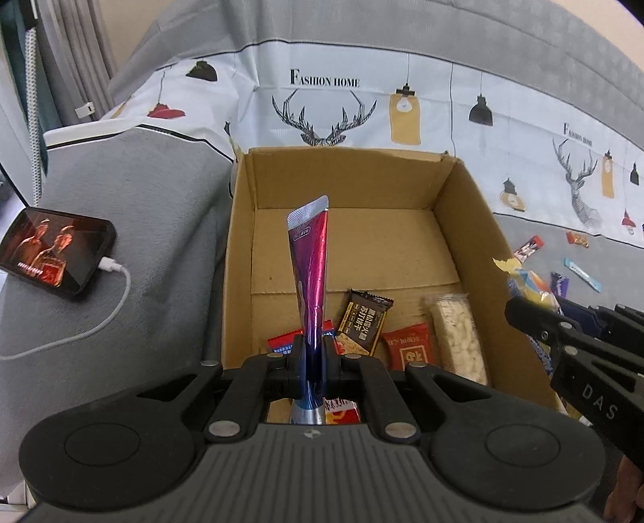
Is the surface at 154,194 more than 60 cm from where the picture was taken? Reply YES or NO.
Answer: NO
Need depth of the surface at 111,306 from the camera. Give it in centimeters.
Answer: Close to 19.3 cm.
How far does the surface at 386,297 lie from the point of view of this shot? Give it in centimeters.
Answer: It's about 34.4 cm away.
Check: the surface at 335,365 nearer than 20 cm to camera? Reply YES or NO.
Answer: YES
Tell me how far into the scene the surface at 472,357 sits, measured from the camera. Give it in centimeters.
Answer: I'd estimate 27.5 cm.
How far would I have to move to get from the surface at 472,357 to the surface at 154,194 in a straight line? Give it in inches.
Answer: Looks like 14.4 in.
